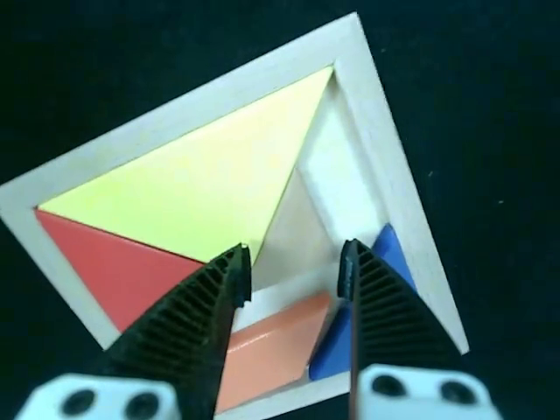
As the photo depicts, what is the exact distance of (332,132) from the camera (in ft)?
0.404

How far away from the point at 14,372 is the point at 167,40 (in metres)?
0.141

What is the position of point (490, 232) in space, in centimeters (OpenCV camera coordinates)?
(7.5, 1.0, 13.9)

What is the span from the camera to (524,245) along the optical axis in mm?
142

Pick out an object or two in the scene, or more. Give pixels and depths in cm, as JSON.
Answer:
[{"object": "square wooden tray", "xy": [373, 113], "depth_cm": 12.1}]

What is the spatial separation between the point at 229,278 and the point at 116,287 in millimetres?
51

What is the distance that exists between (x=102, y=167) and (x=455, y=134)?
0.363 feet

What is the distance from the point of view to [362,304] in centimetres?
10.0

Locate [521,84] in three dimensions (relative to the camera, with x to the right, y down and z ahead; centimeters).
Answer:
(7.4, -3.6, 11.9)

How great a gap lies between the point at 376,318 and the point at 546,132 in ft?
0.279

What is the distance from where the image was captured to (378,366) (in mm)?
81

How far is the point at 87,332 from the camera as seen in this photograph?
0.150 meters

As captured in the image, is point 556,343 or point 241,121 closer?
point 241,121

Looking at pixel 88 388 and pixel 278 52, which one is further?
pixel 278 52

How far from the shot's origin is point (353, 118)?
0.122 meters

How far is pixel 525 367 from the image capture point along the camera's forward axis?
0.164 metres

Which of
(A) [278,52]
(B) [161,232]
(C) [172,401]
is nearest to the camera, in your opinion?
(C) [172,401]

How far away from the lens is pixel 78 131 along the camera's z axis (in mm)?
121
